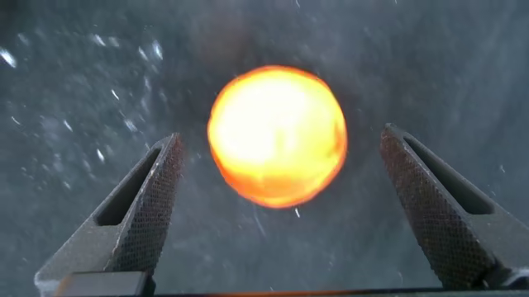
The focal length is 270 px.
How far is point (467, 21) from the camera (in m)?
0.174
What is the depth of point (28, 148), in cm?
16.9
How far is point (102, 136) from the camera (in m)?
0.171
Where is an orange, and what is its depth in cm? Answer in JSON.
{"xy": [277, 135], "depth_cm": 11.0}
